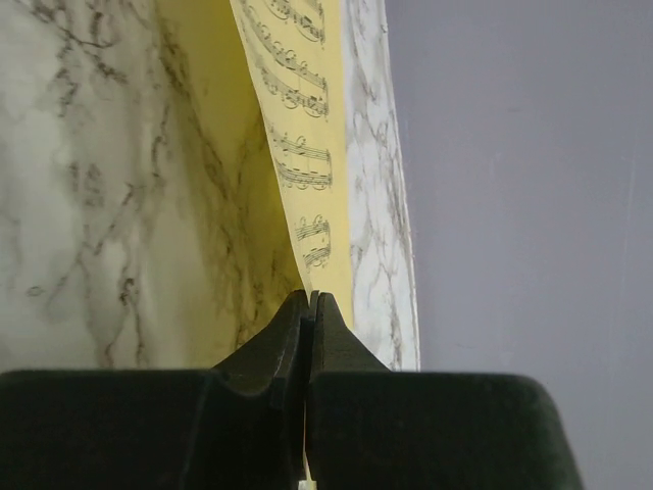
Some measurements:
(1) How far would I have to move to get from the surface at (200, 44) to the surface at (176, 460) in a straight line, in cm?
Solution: Approximately 18 centimetres.
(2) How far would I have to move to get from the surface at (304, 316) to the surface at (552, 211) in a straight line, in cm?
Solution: Approximately 45 centimetres.
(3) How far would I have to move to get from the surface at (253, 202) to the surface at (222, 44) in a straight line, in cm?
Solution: Approximately 8 centimetres.
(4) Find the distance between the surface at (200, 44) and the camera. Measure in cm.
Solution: Approximately 17 centimetres.
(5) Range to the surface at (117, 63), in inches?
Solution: Approximately 5 inches.
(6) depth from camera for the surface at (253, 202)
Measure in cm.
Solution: Approximately 21 centimetres.
